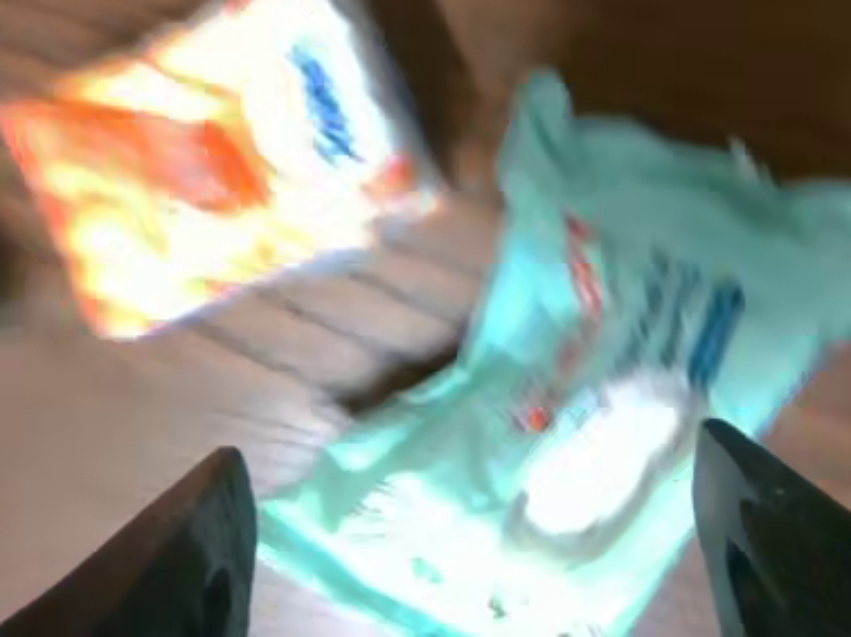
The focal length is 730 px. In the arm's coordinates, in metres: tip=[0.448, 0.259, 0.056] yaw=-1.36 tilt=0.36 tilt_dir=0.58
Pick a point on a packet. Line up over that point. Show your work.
Packet: at (224, 160)
Where the gripper would land: (491, 364)
Gap right in the image ≈ -0.048 m
Gap up in the image ≈ 0.044 m
Image right, in the arm's axes = (cos(yaw), sin(yaw)) = (cos(-1.36), sin(-1.36)) = (0.209, -0.978)
Image up, in the arm's axes = (-sin(yaw), cos(yaw)) = (0.978, 0.209)
Move = gap right * image right + gap up * image up = -0.048 * (0.209, -0.978) + 0.044 * (0.978, 0.209) = (0.033, 0.056) m
Target = tip + move = (0.448, 0.259) + (0.033, 0.056) = (0.481, 0.315) m
Distance to move = sqrt(0.033^2 + 0.056^2) = 0.065 m
Already lined up (within 0.02 m)? 0.065 >= 0.02, so no
